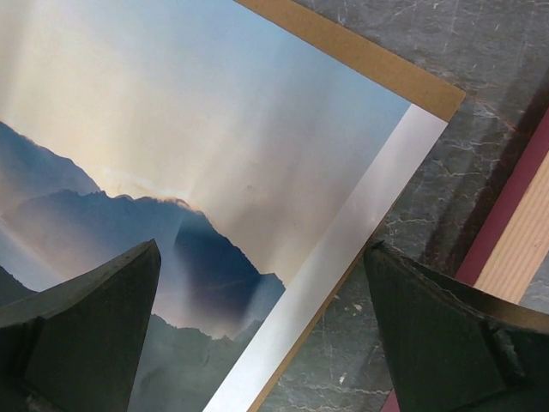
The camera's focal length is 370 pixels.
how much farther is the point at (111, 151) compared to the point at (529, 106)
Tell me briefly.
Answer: Roughly 0.032 metres farther from the camera.
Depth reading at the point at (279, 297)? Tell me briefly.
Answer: Roughly 0.163 metres.
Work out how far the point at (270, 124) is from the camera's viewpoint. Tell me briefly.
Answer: Close to 0.160 metres.
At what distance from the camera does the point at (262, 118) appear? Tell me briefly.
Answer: Its depth is about 0.160 metres.
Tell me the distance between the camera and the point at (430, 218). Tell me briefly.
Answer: The depth is 0.150 metres.
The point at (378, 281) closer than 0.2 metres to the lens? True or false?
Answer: True.
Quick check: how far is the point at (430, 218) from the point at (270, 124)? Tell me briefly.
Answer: That's roughly 0.076 metres.
